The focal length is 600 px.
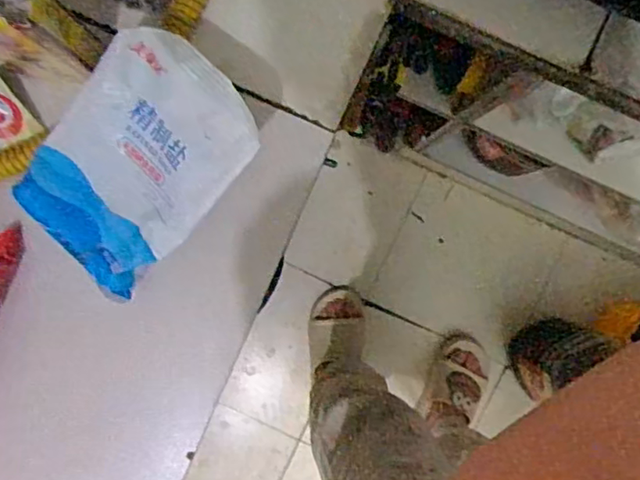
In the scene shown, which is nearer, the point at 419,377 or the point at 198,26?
the point at 198,26

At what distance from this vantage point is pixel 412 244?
116.2cm

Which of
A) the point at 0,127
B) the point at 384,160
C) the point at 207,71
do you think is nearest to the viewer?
the point at 207,71

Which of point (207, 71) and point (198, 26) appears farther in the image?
point (198, 26)

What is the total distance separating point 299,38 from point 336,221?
722 millimetres

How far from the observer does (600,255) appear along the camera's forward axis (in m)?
1.168

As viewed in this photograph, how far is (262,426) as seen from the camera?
1.166 meters

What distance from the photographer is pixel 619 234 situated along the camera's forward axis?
38.32 inches

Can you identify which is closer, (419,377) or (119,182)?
(119,182)

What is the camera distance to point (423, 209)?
1.155 m

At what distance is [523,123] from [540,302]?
1.717 ft

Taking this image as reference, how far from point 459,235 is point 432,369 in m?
0.259

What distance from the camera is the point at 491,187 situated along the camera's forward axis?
115.2 cm

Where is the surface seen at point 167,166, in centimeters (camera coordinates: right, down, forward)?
(-9.5, -4.6, 37.2)

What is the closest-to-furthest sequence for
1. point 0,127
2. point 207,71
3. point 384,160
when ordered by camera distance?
point 207,71 < point 0,127 < point 384,160

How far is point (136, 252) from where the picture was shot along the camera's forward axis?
1.288 ft

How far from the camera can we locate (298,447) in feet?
3.895

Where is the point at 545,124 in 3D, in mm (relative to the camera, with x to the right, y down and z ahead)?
(276, -142, 748)

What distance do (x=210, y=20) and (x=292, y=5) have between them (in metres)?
0.058

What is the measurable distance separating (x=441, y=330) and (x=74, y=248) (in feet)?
2.956

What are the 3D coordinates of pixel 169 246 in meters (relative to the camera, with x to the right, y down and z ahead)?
(-0.095, 0.004, 0.375)

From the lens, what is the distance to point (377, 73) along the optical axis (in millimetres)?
732

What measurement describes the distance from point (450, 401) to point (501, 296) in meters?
0.231
